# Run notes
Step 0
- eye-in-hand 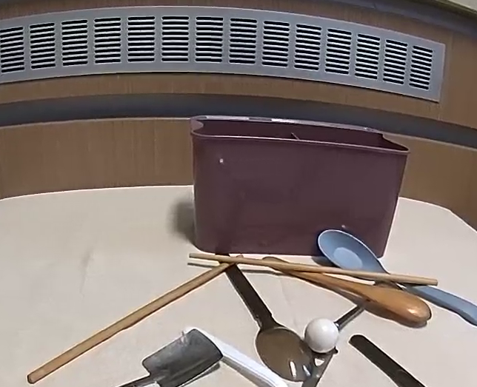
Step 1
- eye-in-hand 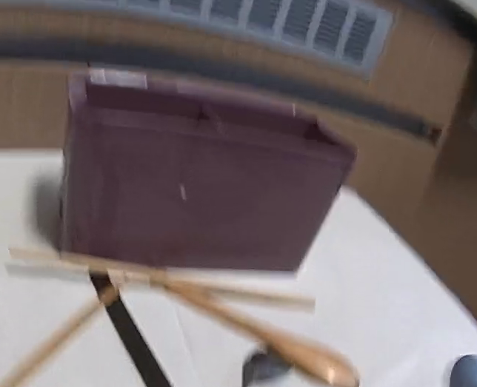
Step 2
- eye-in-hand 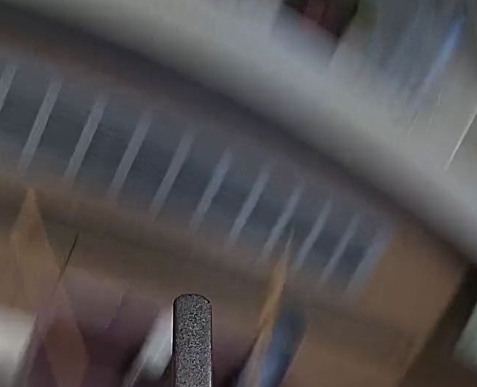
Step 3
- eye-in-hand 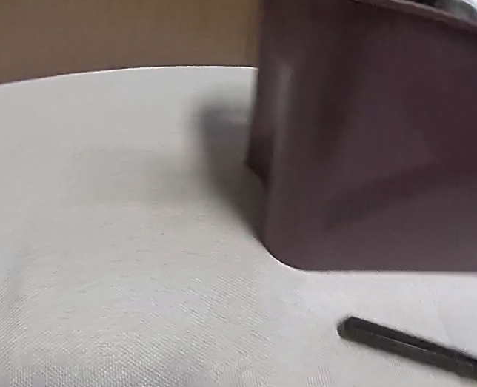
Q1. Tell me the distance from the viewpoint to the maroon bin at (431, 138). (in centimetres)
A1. 12.1 cm

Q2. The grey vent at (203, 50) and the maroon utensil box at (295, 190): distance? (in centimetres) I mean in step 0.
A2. 22.5 cm

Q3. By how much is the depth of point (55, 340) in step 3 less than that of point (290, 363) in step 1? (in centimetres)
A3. 12.4 cm

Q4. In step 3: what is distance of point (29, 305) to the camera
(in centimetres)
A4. 14.2 cm

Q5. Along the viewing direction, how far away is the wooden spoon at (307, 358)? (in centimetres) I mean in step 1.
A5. 25.6 cm

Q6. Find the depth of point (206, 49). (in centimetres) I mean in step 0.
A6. 51.2 cm

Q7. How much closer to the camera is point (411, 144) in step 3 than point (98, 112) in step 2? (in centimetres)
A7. 22.5 cm

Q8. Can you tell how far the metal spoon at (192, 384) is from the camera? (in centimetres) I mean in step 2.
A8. 12.5 cm

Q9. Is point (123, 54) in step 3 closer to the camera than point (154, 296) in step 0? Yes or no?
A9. Yes

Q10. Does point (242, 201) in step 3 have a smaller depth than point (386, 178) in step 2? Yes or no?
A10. Yes

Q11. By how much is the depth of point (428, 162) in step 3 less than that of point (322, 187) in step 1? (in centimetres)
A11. 17.9 cm

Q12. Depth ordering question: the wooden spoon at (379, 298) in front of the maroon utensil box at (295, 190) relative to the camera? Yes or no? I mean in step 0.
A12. Yes

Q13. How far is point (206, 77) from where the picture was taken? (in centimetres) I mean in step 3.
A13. 28.0 cm

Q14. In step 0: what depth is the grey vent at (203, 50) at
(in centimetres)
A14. 51.2 cm

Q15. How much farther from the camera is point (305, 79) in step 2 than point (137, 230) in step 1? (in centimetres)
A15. 9.1 cm

